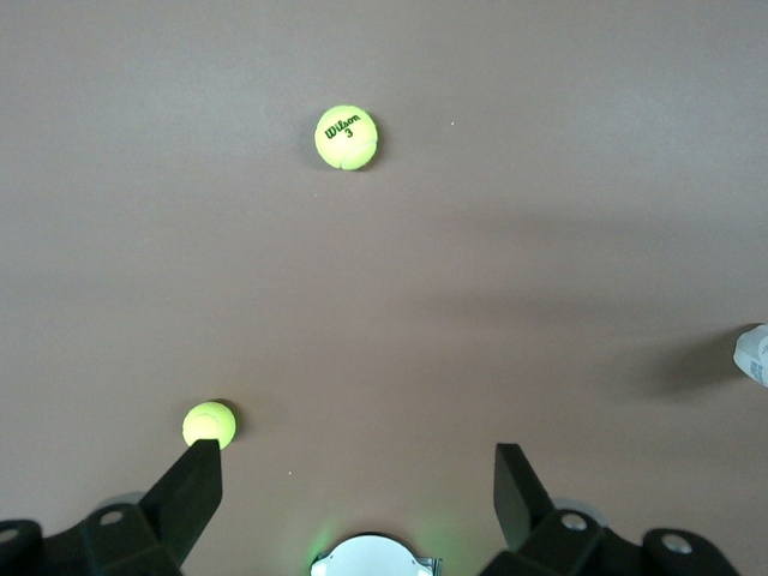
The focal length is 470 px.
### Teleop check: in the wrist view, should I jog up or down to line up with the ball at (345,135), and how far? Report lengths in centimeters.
Up 20 centimetres

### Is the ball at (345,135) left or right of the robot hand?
Left

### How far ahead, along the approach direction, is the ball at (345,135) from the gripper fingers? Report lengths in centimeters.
34 centimetres

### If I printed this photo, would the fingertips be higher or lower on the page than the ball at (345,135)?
Lower

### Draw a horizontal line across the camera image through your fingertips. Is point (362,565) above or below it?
Below

